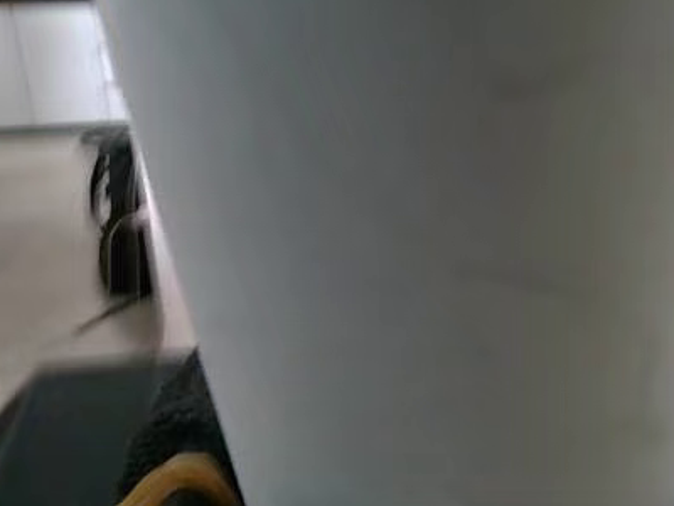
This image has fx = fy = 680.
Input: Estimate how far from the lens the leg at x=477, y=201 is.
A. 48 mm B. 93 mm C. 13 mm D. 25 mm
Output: A. 48 mm
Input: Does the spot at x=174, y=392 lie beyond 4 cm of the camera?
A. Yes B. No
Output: A. Yes
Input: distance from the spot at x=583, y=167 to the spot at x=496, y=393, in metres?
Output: 0.020 m
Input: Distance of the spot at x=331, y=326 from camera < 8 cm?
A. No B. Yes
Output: B. Yes
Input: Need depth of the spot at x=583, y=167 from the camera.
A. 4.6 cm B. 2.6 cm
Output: A. 4.6 cm
